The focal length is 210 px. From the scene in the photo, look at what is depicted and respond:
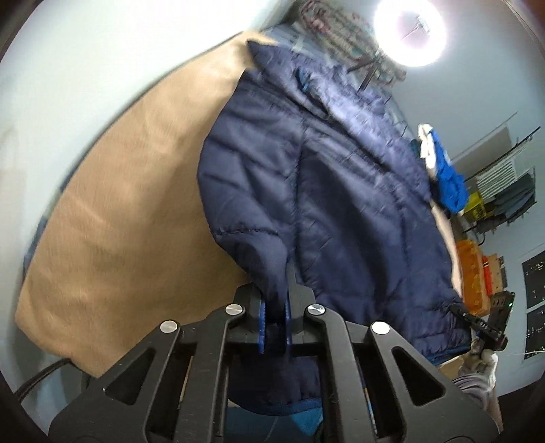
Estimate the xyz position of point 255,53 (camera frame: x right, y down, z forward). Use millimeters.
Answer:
(-34, -333, 337)

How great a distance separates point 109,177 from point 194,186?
85 millimetres

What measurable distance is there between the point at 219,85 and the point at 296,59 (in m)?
0.294

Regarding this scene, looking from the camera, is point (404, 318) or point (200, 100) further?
point (200, 100)

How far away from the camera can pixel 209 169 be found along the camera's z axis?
17.8cm

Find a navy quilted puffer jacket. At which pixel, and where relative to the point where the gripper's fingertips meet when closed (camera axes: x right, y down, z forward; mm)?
[340, 190], offset (85, -65, 118)

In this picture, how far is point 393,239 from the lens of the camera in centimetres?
23.7

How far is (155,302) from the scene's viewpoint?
0.133 m

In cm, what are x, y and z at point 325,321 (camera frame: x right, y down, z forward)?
(2.0, 3.9, 6.9)

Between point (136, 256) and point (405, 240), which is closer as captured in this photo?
point (136, 256)

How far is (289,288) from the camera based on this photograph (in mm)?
94

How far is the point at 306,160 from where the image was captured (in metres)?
0.256

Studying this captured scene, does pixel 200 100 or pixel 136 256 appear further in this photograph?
pixel 200 100

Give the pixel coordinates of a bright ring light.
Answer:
[410, 32]

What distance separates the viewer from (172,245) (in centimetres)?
15.7

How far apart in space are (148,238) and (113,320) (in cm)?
7.5

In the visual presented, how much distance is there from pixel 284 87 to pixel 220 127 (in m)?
0.164

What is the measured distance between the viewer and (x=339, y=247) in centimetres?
21.5

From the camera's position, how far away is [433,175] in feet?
1.738
